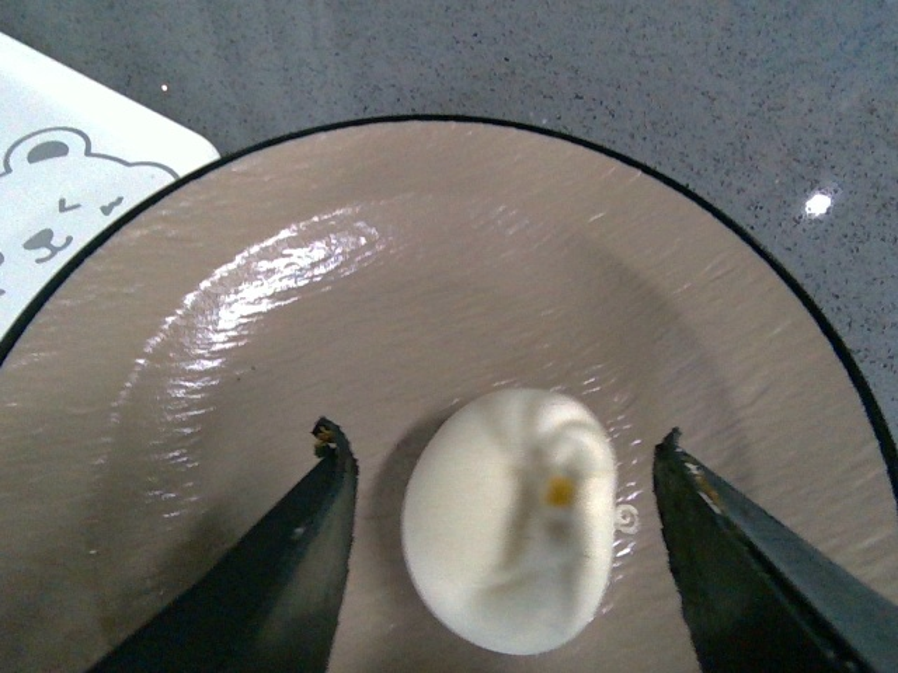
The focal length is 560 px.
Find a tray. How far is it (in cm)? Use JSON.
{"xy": [65, 182], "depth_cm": 24.4}
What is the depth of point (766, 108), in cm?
27.8
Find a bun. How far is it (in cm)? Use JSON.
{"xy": [507, 518], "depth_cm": 11.4}
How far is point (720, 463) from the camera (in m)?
0.14
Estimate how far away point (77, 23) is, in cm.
31.7
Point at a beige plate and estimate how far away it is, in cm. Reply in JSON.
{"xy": [420, 253], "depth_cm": 18.3}
